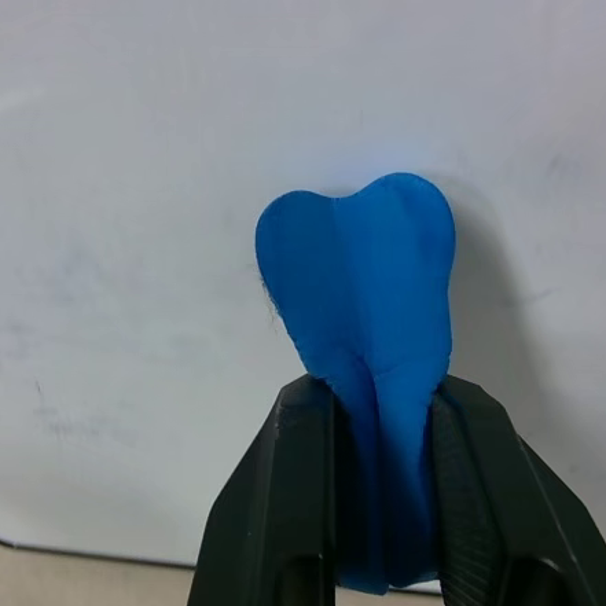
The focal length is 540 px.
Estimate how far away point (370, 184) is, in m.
0.09
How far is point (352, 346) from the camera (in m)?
0.09
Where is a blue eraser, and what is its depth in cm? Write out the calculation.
Location: (353, 267)
Edge pixels: (345, 198), (436, 565)
Apparent size = sqrt((436 - 345)^2 + (565 - 198)^2) = 378 px
Actual size ≈ 5.9 cm
Depth = focal length * actual size / apparent size = 540 * 5.9 / 378 = 8.4 cm
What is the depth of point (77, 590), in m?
0.21
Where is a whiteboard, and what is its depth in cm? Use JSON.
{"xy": [88, 356], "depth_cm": 13.5}
